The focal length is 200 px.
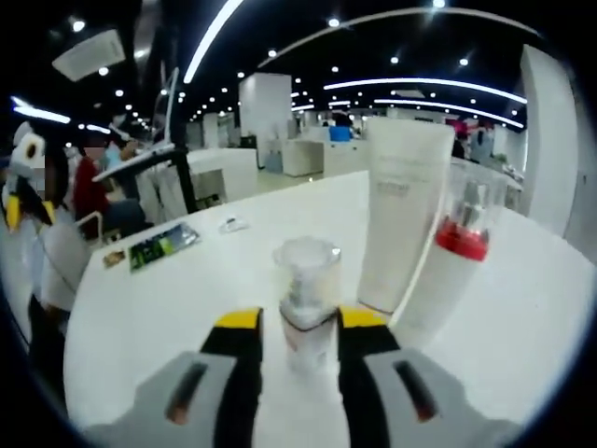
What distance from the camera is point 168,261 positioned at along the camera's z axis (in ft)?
0.892

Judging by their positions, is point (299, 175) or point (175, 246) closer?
point (175, 246)

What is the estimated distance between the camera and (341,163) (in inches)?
105.59

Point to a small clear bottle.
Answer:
[308, 271]

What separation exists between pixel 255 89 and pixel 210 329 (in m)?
4.758

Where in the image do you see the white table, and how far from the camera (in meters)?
(187,289), 0.220 meters

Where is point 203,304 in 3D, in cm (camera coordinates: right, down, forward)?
(-11.6, 9.9, 20.0)

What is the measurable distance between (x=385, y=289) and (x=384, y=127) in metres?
0.119

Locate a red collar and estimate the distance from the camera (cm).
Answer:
(463, 241), 7.9 cm

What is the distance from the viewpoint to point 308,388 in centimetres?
11.6

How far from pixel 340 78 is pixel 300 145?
2.875m

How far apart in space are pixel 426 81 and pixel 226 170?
16.127 ft

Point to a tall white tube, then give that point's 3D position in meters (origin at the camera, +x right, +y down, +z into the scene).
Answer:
[403,215], at (0.066, -0.004, 0.112)

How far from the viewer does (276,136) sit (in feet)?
13.073

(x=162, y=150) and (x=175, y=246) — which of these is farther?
(x=162, y=150)

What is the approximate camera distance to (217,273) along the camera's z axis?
0.828ft

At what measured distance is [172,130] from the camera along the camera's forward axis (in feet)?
1.430

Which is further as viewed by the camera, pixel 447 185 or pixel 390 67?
pixel 390 67

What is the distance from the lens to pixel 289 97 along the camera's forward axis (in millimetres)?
4122

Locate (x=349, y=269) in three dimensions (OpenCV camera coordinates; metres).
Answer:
(0.067, 0.064, 0.255)

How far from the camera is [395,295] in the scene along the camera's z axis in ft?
0.437
